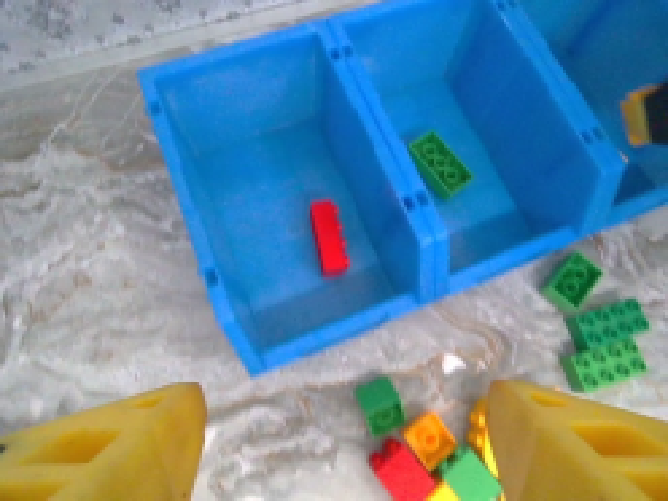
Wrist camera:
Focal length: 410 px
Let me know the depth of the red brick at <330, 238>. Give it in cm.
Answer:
36 centimeters
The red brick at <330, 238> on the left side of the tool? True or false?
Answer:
True
